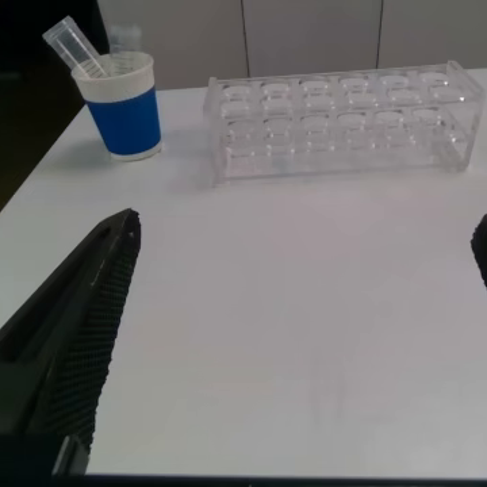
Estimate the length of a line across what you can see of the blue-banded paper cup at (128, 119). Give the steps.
Physical span ≈ 8.6 cm
Opposite edges: (115, 75), (140, 157)
Apparent span = √((140 − 115)² + (157 − 75)²) = 86 px
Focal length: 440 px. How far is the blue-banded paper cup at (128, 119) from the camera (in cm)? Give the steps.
Distance from the camera = focal length × physical span ÷ apparent span = 440 × 8.6 ÷ 86 = 44.0 cm
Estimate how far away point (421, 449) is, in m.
0.22
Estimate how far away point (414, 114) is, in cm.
38.3
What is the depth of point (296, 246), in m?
0.34
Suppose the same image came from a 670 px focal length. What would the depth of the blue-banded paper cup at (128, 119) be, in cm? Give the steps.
Distance from the camera = focal length × physical span ÷ apparent span = 670 × 8.6 ÷ 86 = 67.0 cm
